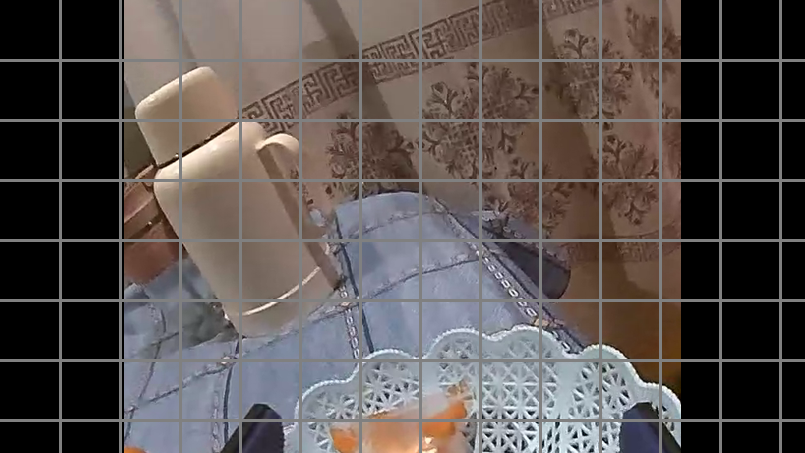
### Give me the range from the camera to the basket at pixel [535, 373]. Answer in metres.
roughly 0.23 meters

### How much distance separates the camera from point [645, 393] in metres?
roughly 0.18 meters

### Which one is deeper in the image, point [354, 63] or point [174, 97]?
point [354, 63]

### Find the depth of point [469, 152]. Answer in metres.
roughly 0.64 meters

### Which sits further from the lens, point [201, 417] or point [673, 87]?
point [673, 87]

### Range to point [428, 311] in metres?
roughly 0.38 meters

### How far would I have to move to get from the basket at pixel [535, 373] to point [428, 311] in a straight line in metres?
roughly 0.16 meters

